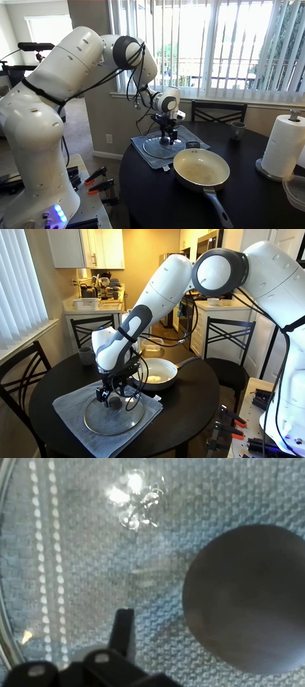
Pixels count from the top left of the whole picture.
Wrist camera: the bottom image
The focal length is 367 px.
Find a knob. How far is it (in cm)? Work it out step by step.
Pixel: (258, 599)
Edge pixels: (224, 661), (297, 535)
Size in the image = √((297 - 224)² + (661 - 535)²) = 146 px
Real size ≈ 5.9 cm
Distance = focal length · real size / size in the image = 367 · 5.9 / 146 = 14.8 cm
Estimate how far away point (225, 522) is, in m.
0.18
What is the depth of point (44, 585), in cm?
19.0
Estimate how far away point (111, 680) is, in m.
0.10
